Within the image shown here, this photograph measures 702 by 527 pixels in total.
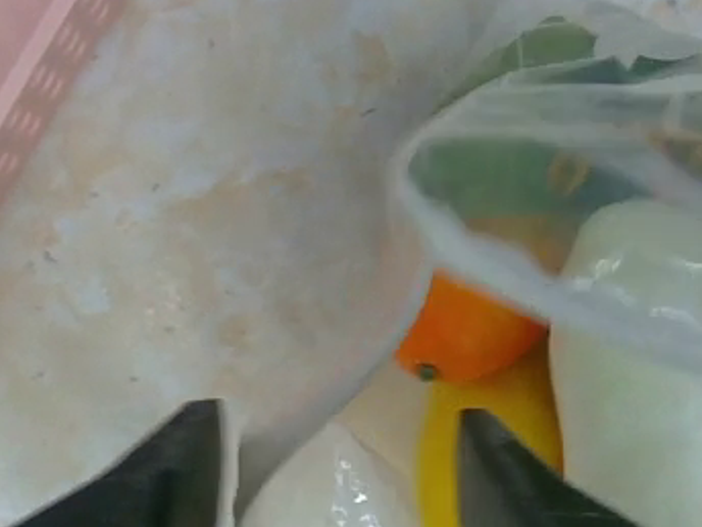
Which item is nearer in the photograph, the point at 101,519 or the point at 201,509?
the point at 101,519

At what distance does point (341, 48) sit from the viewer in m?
0.330

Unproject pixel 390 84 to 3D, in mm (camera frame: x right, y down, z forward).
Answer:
(14, -66, 332)

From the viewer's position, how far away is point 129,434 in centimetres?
32.6

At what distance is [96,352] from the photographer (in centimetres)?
32.4

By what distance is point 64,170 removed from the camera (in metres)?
0.320

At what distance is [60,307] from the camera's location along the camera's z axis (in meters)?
0.322

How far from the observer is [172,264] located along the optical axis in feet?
1.068

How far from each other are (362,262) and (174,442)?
0.216 m

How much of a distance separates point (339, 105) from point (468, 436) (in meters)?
0.218

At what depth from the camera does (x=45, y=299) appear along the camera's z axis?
321mm

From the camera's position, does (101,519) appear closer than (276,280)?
Yes

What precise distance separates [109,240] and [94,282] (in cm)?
1.7

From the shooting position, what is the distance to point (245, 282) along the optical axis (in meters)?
0.329

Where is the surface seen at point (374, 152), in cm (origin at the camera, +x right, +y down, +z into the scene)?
(0.8, -4.1, 33.2)

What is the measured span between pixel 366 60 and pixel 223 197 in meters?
0.073

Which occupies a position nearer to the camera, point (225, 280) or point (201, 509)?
point (201, 509)
